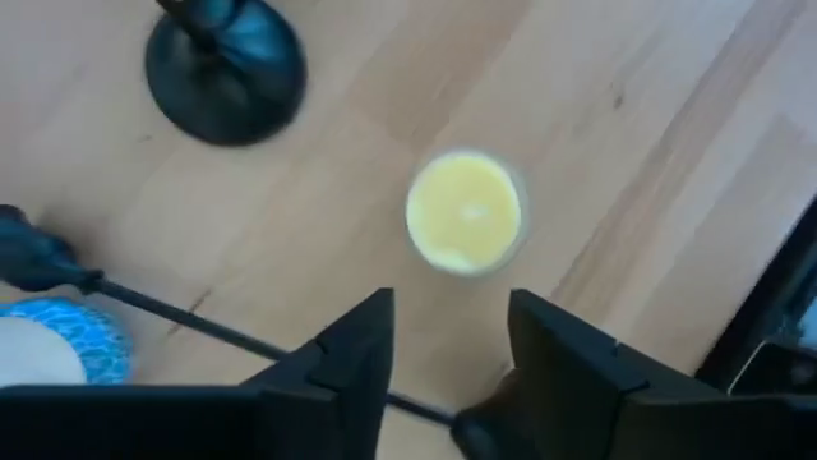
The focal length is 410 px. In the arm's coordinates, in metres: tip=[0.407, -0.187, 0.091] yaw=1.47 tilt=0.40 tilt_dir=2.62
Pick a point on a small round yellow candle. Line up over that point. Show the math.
Small round yellow candle: at (465, 212)
Going straight down, the gripper lands at: (402, 276)
Gap right in the image ≈ 0.020 m
Gap up in the image ≈ 0.028 m
Image right, in the arm's axes = (cos(yaw), sin(yaw)) = (cos(1.47), sin(1.47)) = (0.101, 0.995)
Image up, in the arm's axes = (-sin(yaw), cos(yaw)) = (-0.995, 0.101)
Move = gap right × image right + gap up × image up = 0.020 × (0.101, 0.995) + 0.028 × (-0.995, 0.101) = (-0.026, 0.023) m
New position = tip + move = (0.407, -0.187) + (-0.026, 0.023) = (0.381, -0.164) m
Distance to move = √((-0.026)² + 0.023²) = 0.035 m
Already lined up (within 0.02 m)? 0.035 ≥ 0.02, so no
